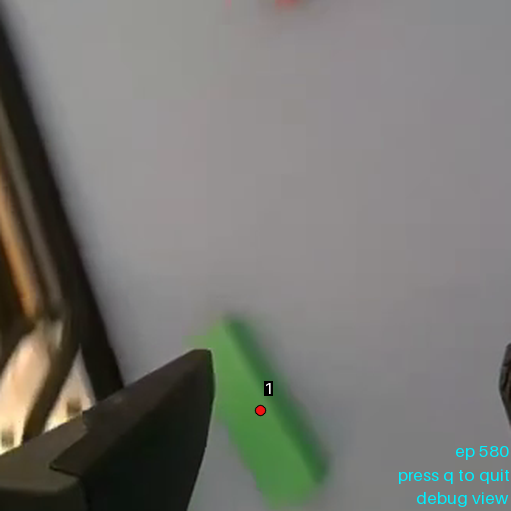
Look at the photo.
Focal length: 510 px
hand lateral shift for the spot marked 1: 1.2 inches to the left
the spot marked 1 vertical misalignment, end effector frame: 2.3 inches down
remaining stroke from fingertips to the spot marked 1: 2.9 inches
